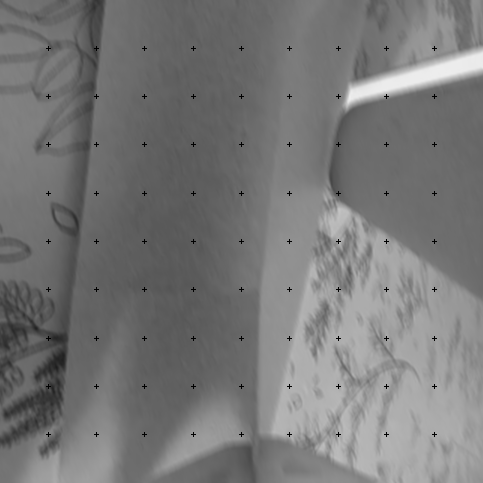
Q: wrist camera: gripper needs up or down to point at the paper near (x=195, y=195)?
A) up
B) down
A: A
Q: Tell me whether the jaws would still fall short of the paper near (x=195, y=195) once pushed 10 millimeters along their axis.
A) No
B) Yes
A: B
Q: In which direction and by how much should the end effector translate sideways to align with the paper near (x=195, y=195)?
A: Left 11 millimeters.
